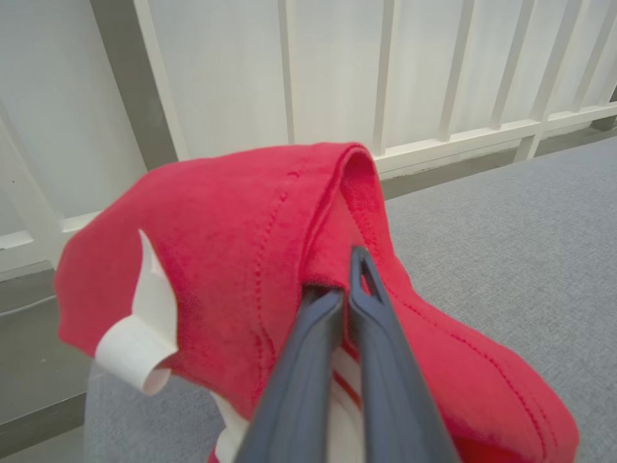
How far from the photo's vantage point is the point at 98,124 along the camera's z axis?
66.1 centimetres

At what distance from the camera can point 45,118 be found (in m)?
0.609

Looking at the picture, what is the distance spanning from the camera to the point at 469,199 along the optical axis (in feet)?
0.934

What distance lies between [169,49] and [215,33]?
0.103 m

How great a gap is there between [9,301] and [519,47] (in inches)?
46.18

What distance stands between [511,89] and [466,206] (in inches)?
26.72

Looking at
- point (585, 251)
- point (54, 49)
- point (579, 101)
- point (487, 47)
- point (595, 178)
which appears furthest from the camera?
point (579, 101)

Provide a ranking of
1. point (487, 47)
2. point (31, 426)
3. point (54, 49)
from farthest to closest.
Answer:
point (487, 47), point (54, 49), point (31, 426)

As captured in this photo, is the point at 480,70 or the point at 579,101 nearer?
the point at 480,70

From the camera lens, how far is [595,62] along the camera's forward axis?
0.862 metres

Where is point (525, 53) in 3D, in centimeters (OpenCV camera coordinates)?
(56.6, -46.7, 76.0)

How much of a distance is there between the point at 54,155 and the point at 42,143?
0.095ft

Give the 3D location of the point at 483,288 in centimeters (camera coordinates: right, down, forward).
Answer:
(11.6, 3.8, 20.0)

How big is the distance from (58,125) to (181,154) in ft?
0.733

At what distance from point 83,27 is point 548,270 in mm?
779

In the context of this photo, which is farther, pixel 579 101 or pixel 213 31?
pixel 579 101

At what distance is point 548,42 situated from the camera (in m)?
0.775

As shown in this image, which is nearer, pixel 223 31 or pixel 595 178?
pixel 595 178

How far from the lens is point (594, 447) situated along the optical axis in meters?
0.126

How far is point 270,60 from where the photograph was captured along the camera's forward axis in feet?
2.314

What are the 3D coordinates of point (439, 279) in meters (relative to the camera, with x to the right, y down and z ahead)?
(0.089, 0.033, 0.208)

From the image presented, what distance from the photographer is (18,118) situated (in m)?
0.587

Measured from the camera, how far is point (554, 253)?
224 mm
